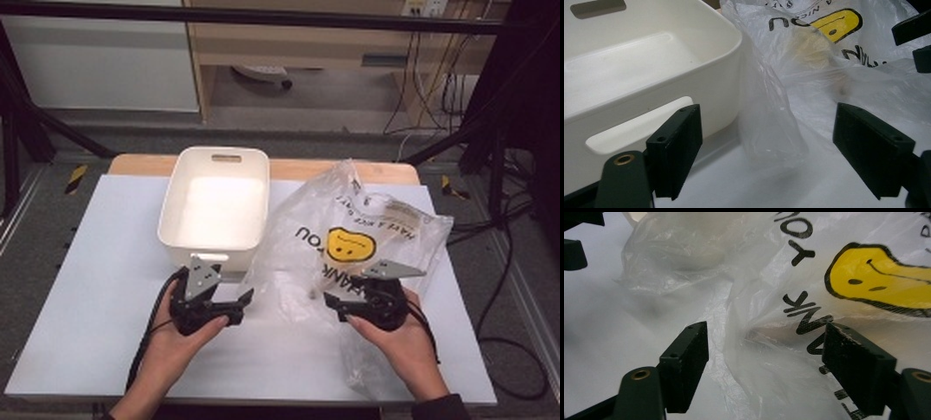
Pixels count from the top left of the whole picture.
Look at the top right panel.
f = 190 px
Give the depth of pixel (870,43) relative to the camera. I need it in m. About 0.313 m.
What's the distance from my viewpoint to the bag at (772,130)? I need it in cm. About 20.3 cm.
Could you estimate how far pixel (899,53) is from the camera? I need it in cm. About 29.5 cm.
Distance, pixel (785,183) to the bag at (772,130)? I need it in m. About 0.056 m.
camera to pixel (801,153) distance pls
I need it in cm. About 18.4 cm.
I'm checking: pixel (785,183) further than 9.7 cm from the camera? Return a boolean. True
